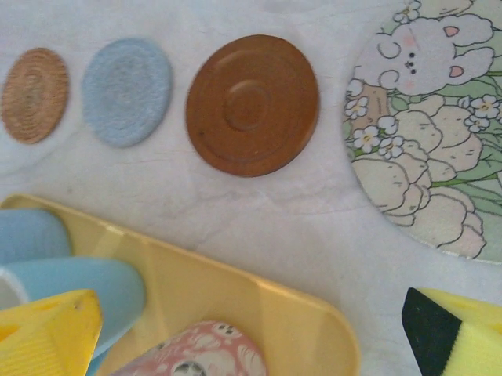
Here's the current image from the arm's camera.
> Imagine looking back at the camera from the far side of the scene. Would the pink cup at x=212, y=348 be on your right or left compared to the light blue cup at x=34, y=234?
left
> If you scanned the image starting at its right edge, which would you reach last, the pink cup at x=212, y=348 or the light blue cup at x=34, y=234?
the light blue cup
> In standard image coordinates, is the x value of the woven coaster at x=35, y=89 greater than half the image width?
no
